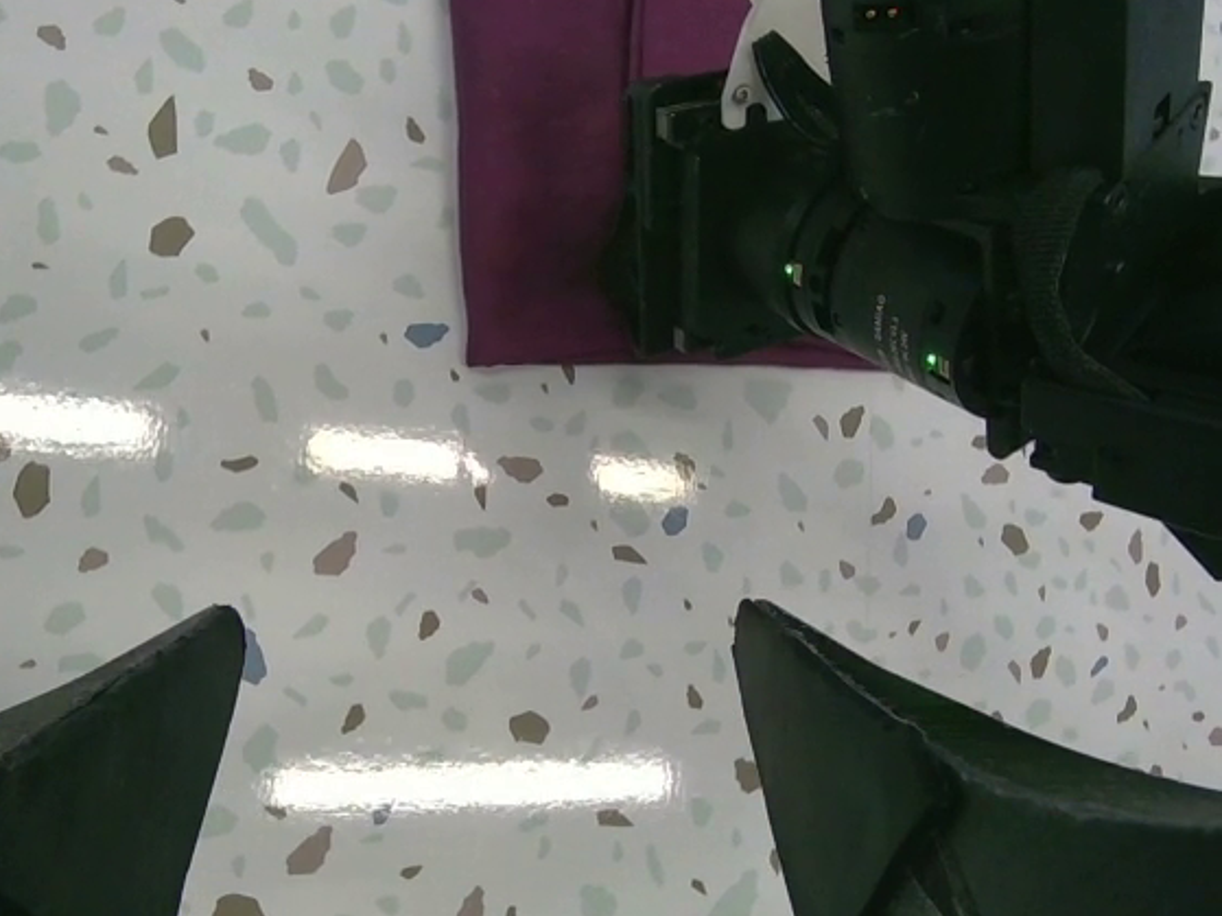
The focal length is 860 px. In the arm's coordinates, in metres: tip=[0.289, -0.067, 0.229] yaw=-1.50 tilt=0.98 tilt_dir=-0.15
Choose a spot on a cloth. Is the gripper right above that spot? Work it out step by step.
Cloth: at (558, 22)
Spot straight below the gripper: (345, 582)
Error right in the image ≈ 0.085 m
Error up in the image ≈ 0.252 m
Image right, in the arm's axes = (cos(yaw), sin(yaw)) = (cos(-1.50), sin(-1.50)) = (0.071, -0.997)
Image up, in the arm's axes = (-sin(yaw), cos(yaw)) = (0.997, 0.071)
Move = error right * image right + error up * image up = 0.085 * (0.071, -0.997) + 0.252 * (0.997, 0.071) = (0.257, -0.067) m
Goal = tip + move = (0.289, -0.067) + (0.257, -0.067) = (0.546, -0.134) m
Length of the move = sqrt(0.257^2 + (-0.067)^2) = 0.266 m
Lined up (within 0.02 m)? 0.266 >= 0.02, so no
